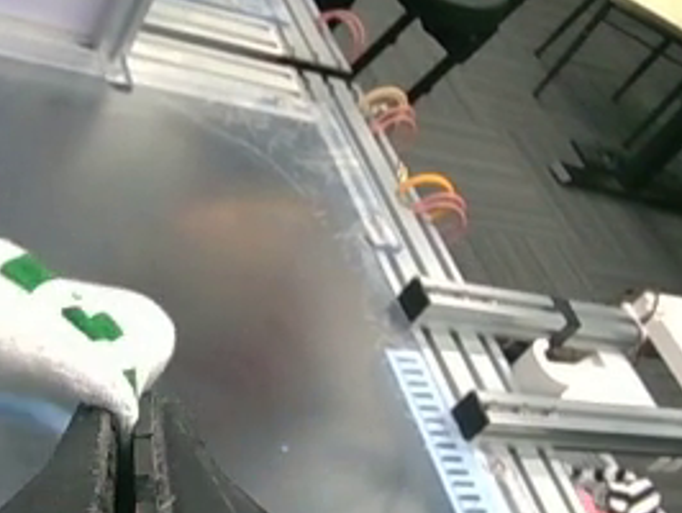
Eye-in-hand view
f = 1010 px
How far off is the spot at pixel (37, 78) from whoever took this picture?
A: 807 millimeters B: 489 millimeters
A: 807 millimeters
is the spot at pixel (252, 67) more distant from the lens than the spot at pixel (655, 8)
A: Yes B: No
B: No
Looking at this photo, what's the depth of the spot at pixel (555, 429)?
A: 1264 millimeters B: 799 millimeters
B: 799 millimeters
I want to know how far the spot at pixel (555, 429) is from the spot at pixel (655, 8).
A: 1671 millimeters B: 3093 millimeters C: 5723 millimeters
B: 3093 millimeters
